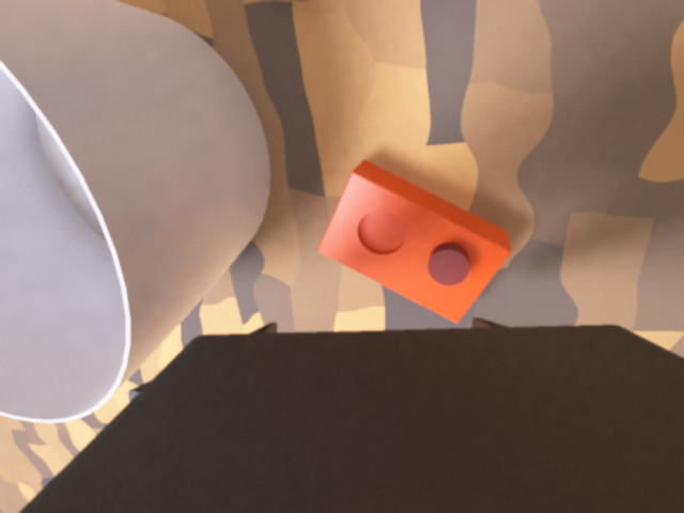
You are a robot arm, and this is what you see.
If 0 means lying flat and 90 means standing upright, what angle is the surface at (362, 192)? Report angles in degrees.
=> 0
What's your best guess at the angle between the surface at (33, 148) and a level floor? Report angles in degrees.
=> 84
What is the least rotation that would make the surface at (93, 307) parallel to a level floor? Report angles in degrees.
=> 85
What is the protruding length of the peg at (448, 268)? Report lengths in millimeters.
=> 7
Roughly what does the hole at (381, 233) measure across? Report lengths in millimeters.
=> 20
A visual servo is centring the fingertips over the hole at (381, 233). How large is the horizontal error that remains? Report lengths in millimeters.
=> 28
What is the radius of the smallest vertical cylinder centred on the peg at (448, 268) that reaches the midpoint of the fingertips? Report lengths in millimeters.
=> 31
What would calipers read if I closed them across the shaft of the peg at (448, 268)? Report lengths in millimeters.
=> 16
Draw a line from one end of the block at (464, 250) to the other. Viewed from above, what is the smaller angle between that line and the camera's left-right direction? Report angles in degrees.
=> 23
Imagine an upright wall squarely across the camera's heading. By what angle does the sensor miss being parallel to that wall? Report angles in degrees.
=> 59
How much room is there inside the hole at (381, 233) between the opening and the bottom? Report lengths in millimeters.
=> 4
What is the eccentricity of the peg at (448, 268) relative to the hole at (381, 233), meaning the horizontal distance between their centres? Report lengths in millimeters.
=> 30
